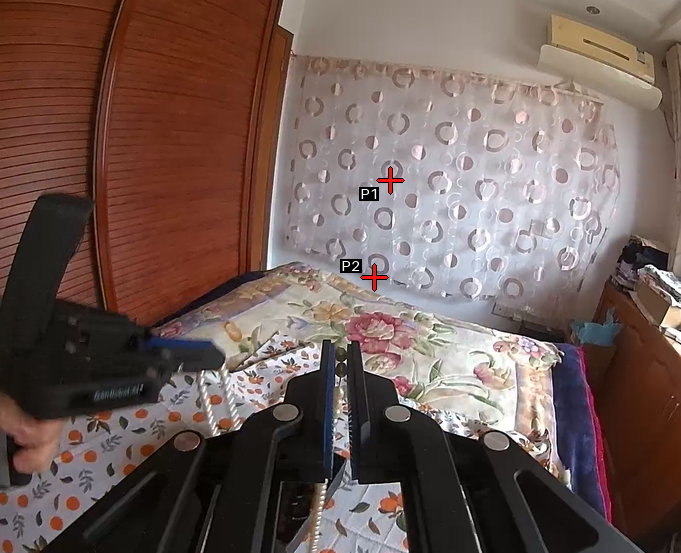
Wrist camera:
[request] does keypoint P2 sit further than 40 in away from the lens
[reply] yes
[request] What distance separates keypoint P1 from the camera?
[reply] 78.1 in
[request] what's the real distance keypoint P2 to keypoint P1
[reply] 26.8 in
